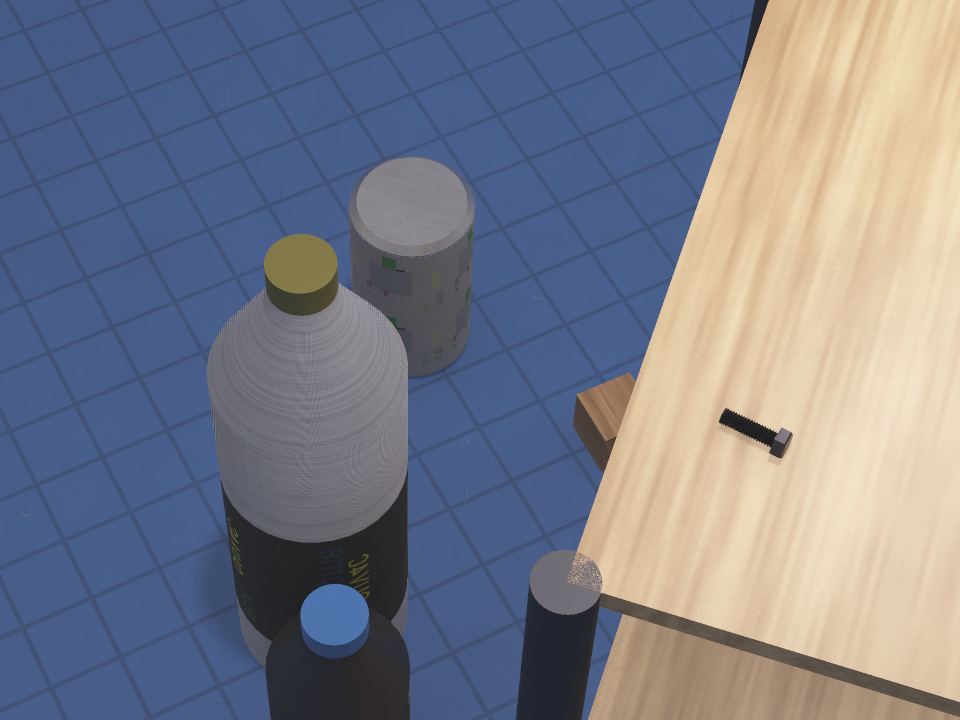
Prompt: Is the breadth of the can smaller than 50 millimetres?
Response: nope

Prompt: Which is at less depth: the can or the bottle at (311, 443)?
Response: The bottle is nearer.

